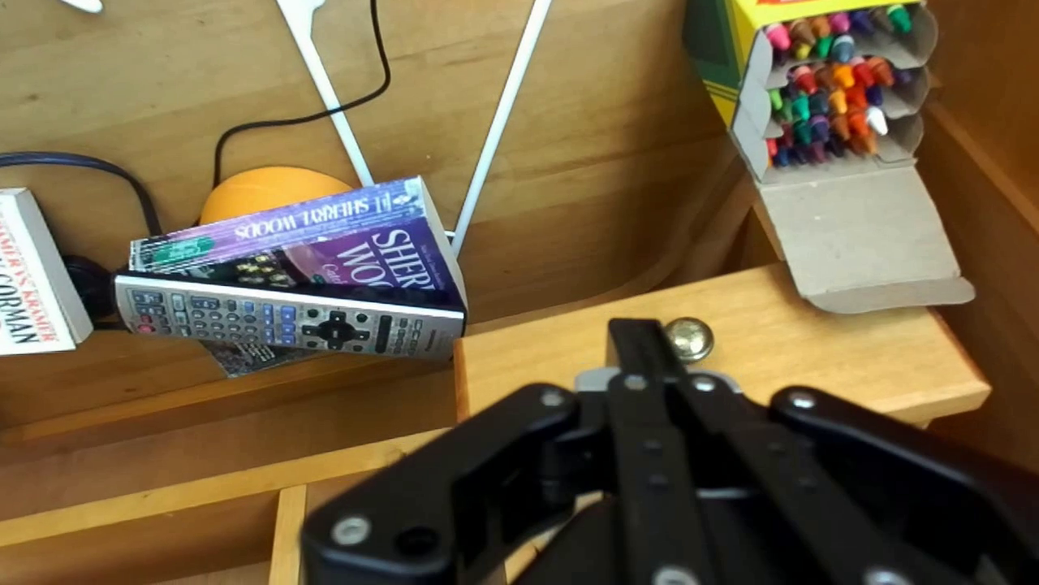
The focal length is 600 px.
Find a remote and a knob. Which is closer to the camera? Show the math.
Remote: at (283, 317), depth ≈ 34.3 cm
Knob: at (689, 340), depth ≈ 25.2 cm
Comparison: 25.2 < 34.3
Closer: knob
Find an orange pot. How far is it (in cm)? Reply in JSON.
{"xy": [273, 192], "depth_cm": 36.9}
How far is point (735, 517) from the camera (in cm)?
9.1
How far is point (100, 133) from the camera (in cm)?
34.4
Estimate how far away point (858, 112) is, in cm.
27.7
